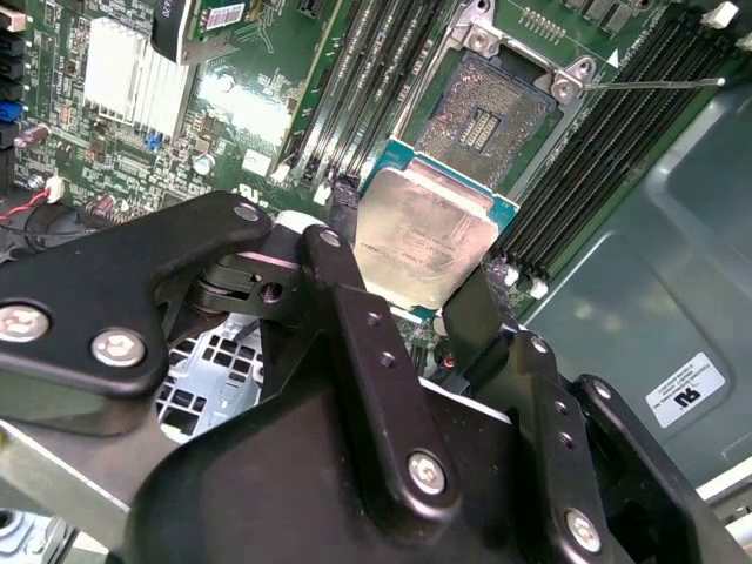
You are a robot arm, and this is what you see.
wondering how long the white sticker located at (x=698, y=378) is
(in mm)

around 29 millimeters

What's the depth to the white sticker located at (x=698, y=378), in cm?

It's 17.5 centimeters away.

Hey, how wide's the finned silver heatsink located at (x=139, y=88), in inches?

Roughly 1.9 inches.

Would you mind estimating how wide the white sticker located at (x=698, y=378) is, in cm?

I'd estimate 1.4 centimeters.

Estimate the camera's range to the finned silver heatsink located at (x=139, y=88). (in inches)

8.6 inches from the camera.

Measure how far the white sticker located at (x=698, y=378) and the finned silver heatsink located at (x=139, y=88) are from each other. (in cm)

Best guess: 27.2 centimeters.

